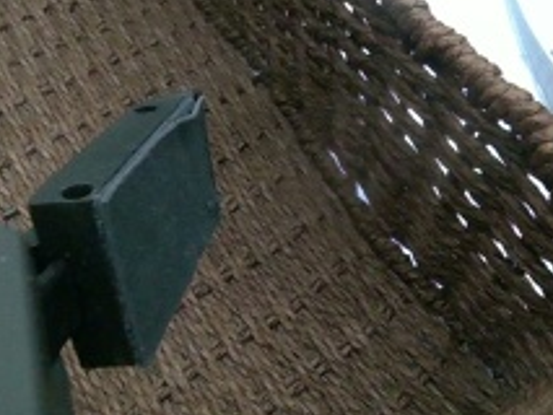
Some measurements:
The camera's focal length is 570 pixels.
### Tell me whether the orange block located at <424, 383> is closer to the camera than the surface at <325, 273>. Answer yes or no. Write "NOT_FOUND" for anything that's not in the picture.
NOT_FOUND

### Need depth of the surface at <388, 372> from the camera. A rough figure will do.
I'd say 209 millimeters.

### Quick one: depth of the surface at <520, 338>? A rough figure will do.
Its depth is about 172 millimeters.

